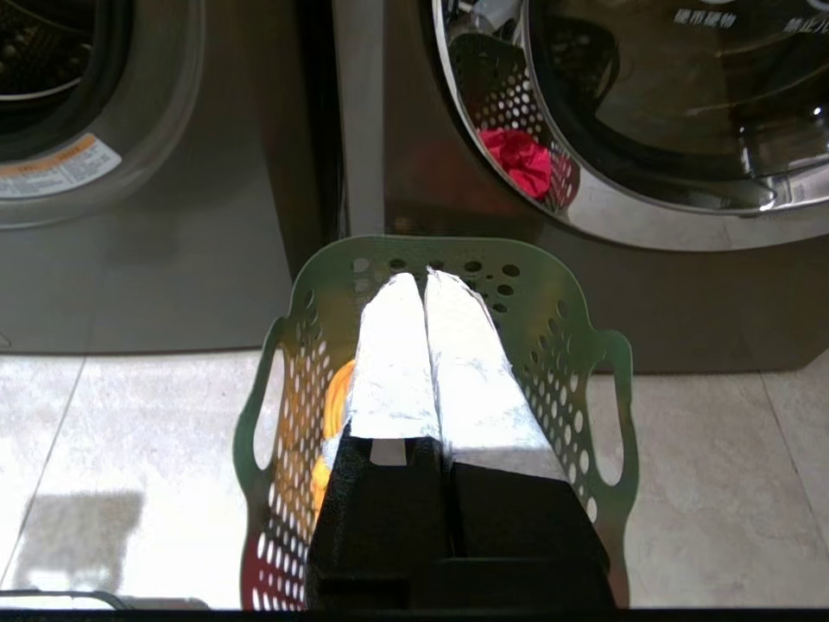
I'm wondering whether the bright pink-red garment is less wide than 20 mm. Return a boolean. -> False
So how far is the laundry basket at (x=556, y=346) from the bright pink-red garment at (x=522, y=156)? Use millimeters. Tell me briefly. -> approx 195 mm
